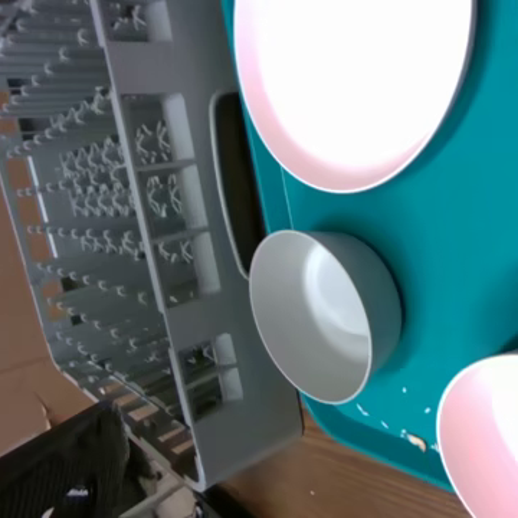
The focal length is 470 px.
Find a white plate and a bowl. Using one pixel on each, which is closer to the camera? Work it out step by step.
White plate: at (351, 64), depth ~ 28.5 cm
Bowl: at (325, 302), depth ~ 35.4 cm
Depths: 28.5 < 35.4
Closer to the camera: white plate
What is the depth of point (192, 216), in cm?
36.3
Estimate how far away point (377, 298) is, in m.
0.285
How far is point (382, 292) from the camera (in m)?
0.289
